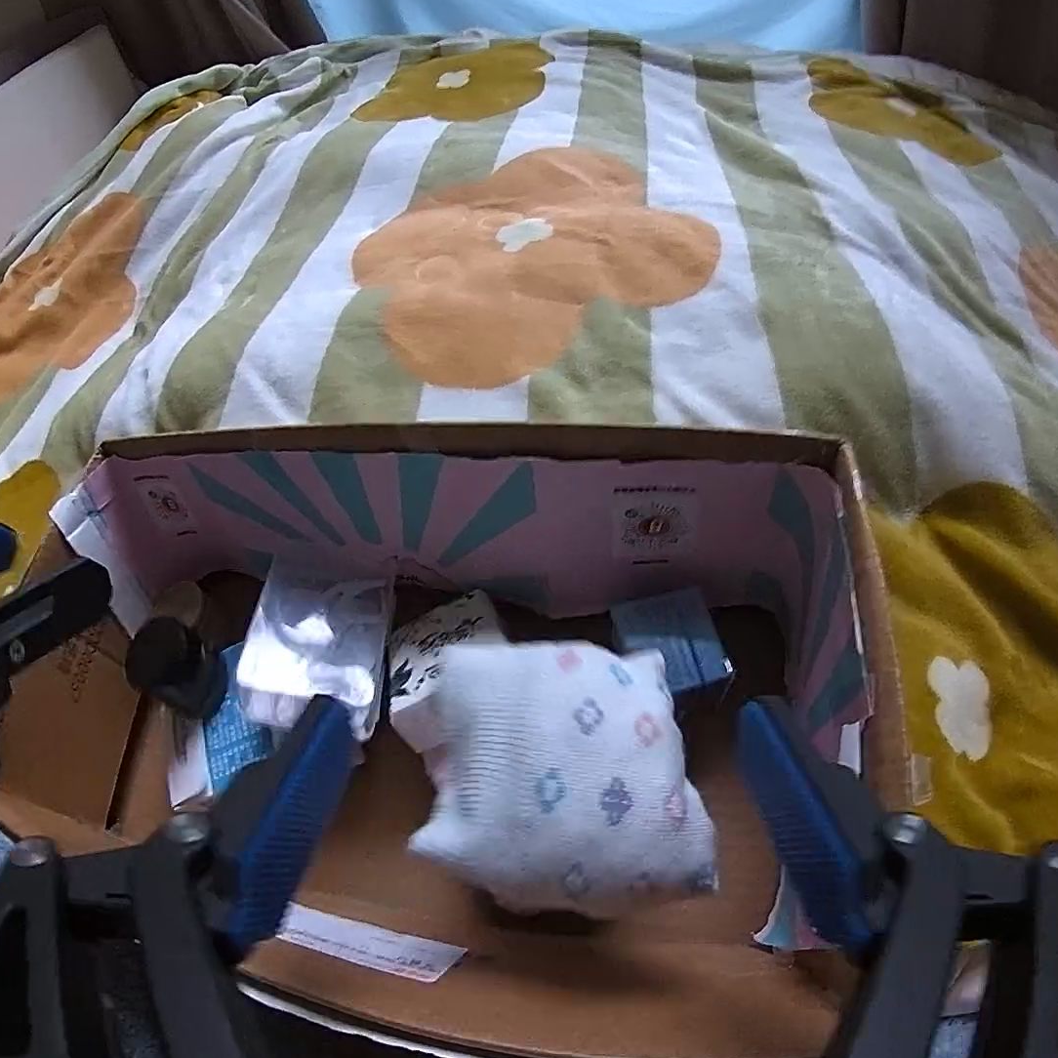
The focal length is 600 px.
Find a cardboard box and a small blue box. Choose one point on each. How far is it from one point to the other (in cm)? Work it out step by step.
Cardboard box: at (673, 991), depth ≈ 11.8 cm
Small blue box: at (673, 625), depth ≈ 20.3 cm
Offset in the image plane ≈ 8.5 cm
Depth offset = 20.3 - 11.8 = 8.5 cm
Distance = sqrt(offset in the image plane^2 + depth offset^2) = sqrt(8.5^2 + 8.5^2) = 12.0 cm
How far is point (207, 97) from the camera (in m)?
0.572
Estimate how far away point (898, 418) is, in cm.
26.2
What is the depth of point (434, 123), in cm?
52.0
